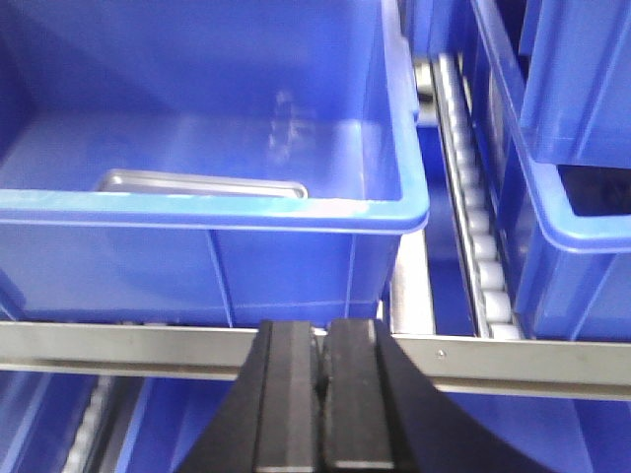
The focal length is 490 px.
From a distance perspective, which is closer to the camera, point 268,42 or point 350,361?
point 350,361

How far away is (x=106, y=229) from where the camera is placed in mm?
333

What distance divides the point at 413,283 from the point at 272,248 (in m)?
0.159

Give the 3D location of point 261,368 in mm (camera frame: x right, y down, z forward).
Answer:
(-11, 29, 97)

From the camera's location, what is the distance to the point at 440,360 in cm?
42.8

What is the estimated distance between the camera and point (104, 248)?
0.354 metres

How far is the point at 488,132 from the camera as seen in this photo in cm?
58.8

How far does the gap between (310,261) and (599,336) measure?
0.252 meters

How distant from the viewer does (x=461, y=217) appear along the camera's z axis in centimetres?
56.1

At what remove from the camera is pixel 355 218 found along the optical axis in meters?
0.311

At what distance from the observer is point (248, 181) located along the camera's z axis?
1.795ft

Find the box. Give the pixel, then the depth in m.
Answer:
(297, 267), 0.370 m

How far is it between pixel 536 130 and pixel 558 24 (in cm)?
7.7

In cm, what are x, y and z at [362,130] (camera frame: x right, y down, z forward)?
(6.0, -11.4, 62.0)

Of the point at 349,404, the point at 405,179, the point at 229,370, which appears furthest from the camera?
the point at 229,370

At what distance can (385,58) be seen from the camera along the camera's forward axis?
17.35 inches

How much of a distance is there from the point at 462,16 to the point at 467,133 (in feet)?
0.618

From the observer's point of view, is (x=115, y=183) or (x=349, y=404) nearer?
(x=349, y=404)
